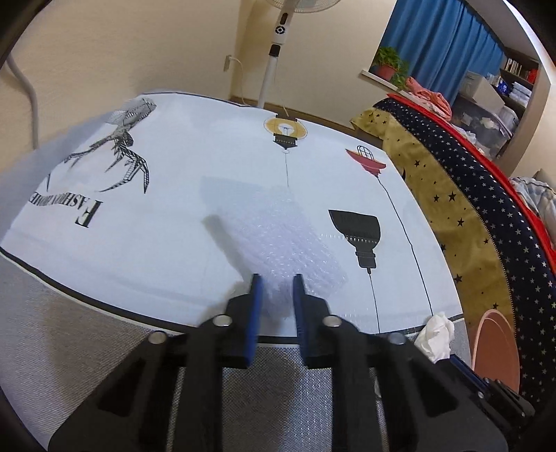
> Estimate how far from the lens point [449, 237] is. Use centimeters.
37.6
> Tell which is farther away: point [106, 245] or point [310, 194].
point [310, 194]
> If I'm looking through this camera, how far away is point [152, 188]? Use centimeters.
16.4
